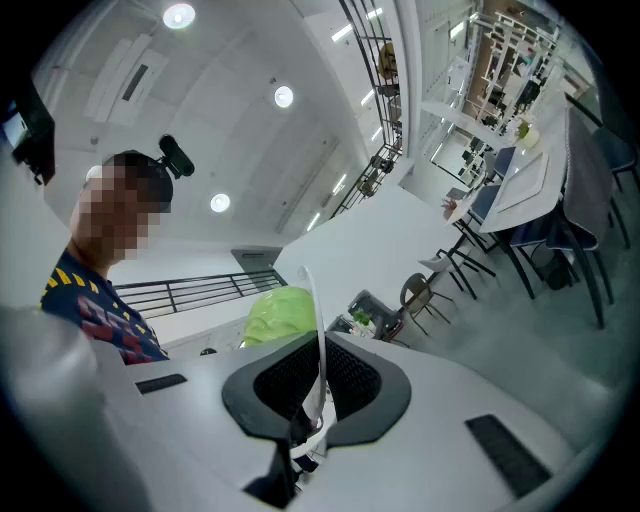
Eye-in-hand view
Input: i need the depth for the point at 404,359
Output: Somewhere near 0.06 metres.
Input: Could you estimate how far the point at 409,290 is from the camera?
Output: Maybe 2.07 metres.
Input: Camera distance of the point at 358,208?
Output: The point at 358,208 sits about 3.55 metres away.
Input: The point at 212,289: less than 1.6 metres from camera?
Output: no
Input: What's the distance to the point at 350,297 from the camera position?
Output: The depth is 3.36 metres.
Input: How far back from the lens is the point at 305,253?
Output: It's about 4.13 metres away.
